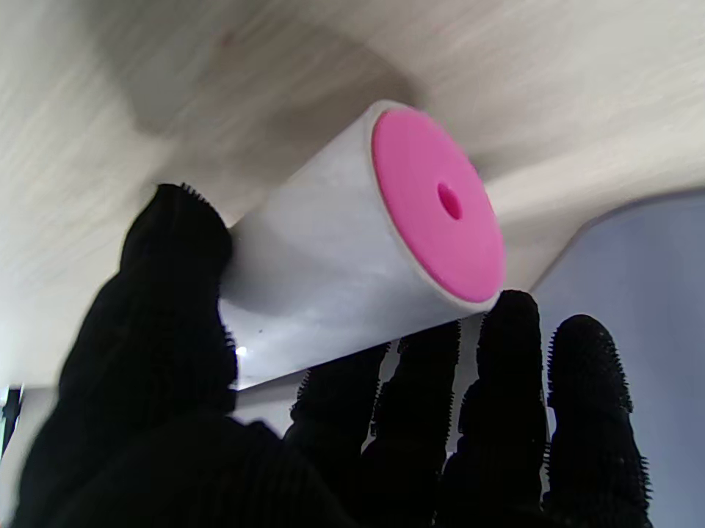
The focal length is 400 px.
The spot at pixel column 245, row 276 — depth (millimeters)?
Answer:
93 mm
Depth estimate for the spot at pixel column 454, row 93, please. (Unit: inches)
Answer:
4.1 in
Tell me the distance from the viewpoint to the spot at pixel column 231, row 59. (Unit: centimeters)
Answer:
9.1 cm
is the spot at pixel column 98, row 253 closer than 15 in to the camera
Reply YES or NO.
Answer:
YES
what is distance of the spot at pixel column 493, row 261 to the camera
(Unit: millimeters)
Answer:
89 mm
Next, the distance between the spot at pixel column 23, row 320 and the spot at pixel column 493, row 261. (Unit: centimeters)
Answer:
33.5 cm
